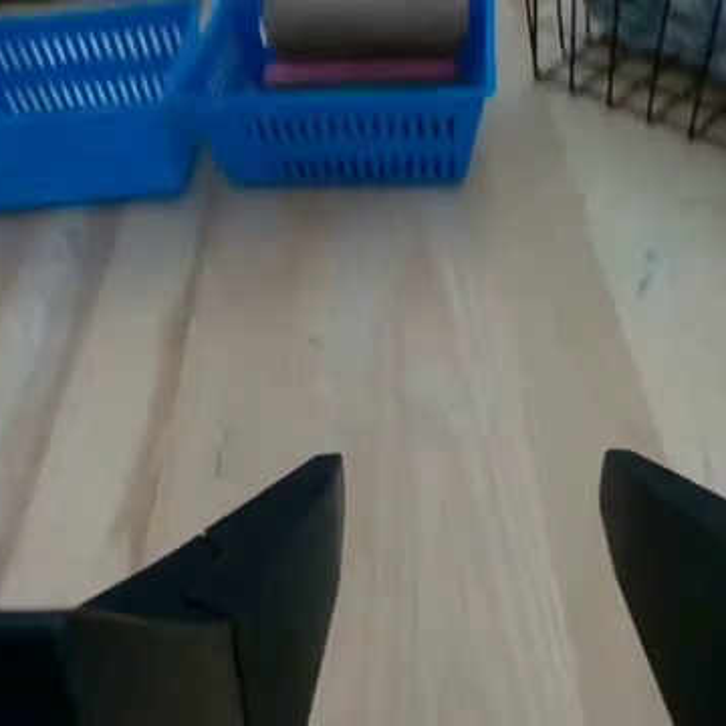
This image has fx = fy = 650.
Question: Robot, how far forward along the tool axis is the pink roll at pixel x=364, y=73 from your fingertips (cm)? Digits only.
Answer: 27.5

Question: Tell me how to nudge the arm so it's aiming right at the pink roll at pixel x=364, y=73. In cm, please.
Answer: left: 3.5; up: 8.0

